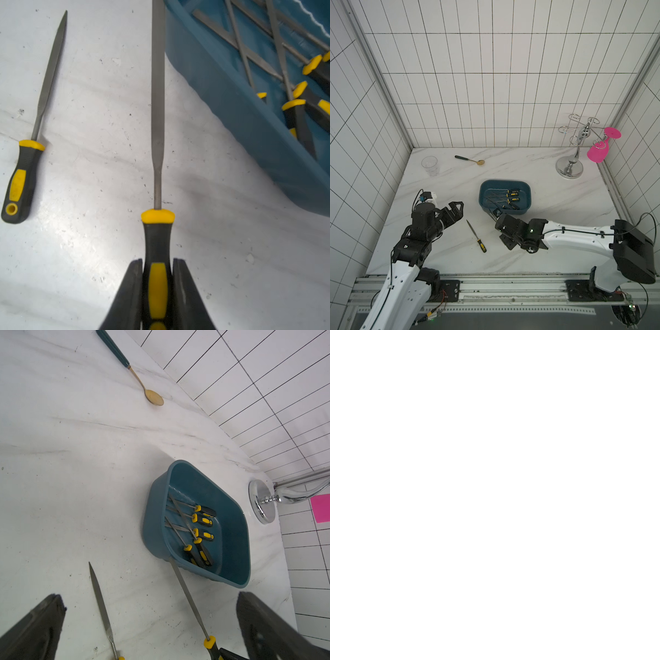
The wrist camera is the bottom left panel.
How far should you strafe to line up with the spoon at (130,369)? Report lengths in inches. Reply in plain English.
Taken left-right from the claw, the spoon at (130,369) is located 1.1 in to the left.
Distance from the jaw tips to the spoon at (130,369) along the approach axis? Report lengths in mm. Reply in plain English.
The axial distance from the jaws to the spoon at (130,369) is 405 mm.
